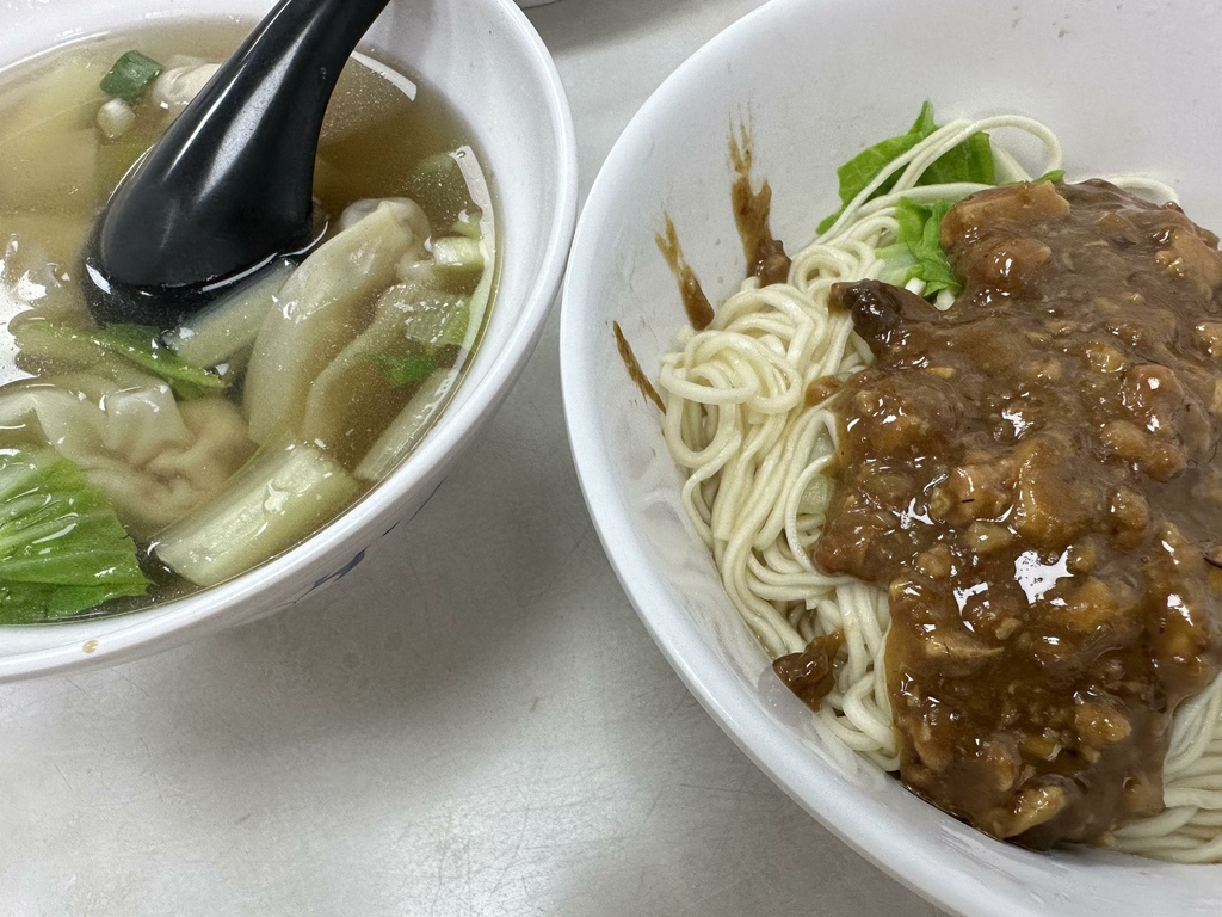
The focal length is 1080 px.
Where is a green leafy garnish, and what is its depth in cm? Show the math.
Location: (900, 145)
Edge pixels: (840, 180), (991, 146)
Apparent size = √((991 − 840)² + (180 − 146)²) = 155 px
Physical size ≈ 3.4 cm
Distance = focal length × physical size / apparent size = 1080 × 3.4 / 155 = 23.7 cm
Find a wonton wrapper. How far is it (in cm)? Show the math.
Location: (325, 312)
Edge pixels: (252, 437), (406, 199)
Apparent size = √((406 − 252)² + (437 − 199)²) = 283 px
Physical size ≈ 5.6 cm
Distance = focal length × physical size / apparent size = 1080 × 5.6 / 283 = 21.4 cm
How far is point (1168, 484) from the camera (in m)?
0.176
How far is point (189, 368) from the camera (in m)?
0.208
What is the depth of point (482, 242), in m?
0.219
